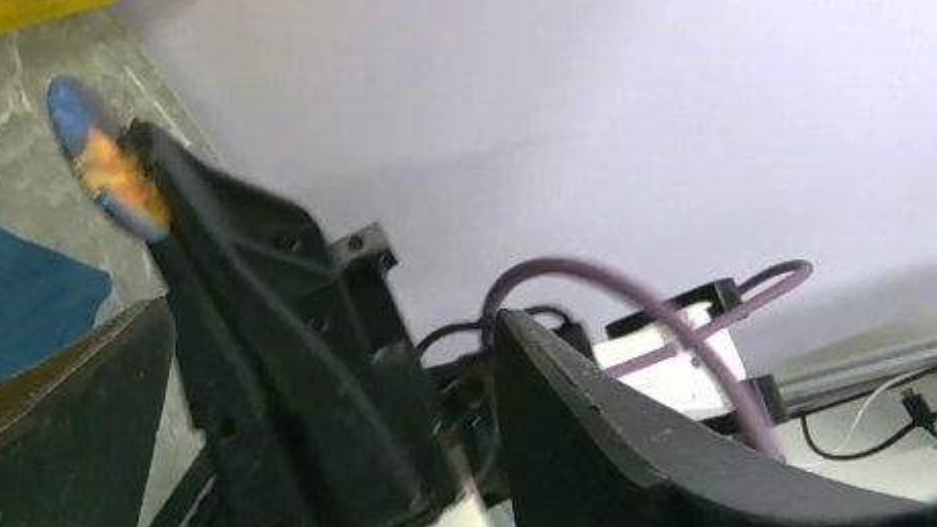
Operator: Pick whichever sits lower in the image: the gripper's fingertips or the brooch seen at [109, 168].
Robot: The gripper's fingertips are lower in the image.
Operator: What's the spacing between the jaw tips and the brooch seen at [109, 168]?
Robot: 6.8 cm in a straight line.
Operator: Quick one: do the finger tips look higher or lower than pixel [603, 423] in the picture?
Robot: In the picture, the finger tips appear higher than pixel [603, 423].
